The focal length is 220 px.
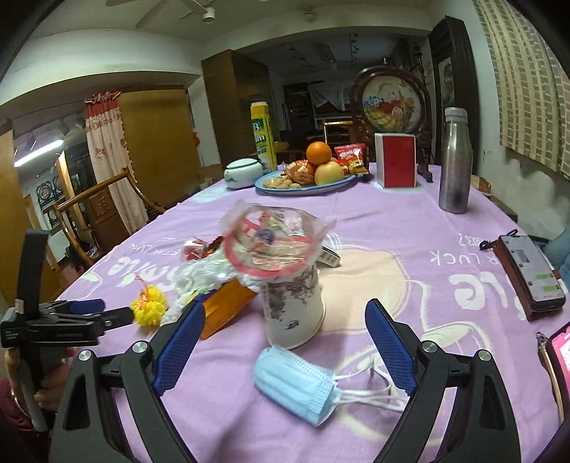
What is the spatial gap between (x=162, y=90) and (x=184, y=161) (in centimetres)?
94.4

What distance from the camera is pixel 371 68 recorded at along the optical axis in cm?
45.3

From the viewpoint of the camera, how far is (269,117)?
26.76 inches

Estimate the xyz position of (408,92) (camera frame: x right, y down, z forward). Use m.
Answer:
(0.357, -0.435, 0.455)

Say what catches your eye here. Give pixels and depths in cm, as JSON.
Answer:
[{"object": "blue mask", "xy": [296, 385], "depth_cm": 12.1}, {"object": "paper cup", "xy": [292, 306], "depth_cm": 16.5}]

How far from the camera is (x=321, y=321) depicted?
7.78 inches

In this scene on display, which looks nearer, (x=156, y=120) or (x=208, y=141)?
(x=156, y=120)

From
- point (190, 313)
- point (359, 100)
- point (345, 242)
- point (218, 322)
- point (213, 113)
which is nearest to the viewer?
point (190, 313)

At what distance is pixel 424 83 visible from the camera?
4.971 feet

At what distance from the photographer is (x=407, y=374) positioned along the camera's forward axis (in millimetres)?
62

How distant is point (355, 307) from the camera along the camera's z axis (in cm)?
21.0

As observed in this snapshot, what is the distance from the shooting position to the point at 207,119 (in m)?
2.248

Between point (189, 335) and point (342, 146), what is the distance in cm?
65.5

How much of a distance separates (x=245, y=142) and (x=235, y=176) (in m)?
1.897

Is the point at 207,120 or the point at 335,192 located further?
the point at 207,120

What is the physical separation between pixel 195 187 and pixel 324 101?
12.816 feet

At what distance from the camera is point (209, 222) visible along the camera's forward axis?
48.1 centimetres

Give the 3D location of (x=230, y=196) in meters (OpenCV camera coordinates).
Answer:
(-0.171, -0.138, 0.643)
